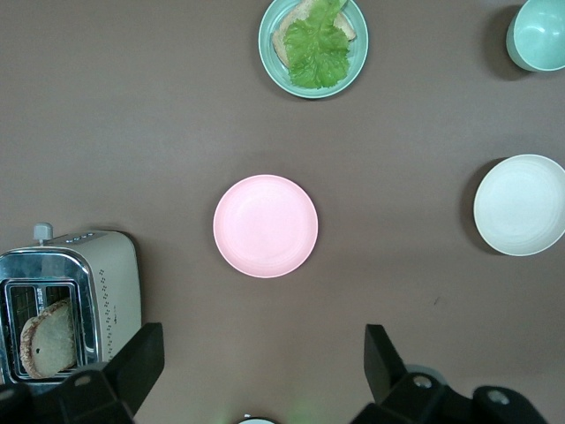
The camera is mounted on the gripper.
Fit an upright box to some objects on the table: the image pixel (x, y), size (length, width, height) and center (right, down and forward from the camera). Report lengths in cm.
pink plate: [265, 226], [19.3, 19.3, 1.8], [-3.2, 2.8, 66.8] cm

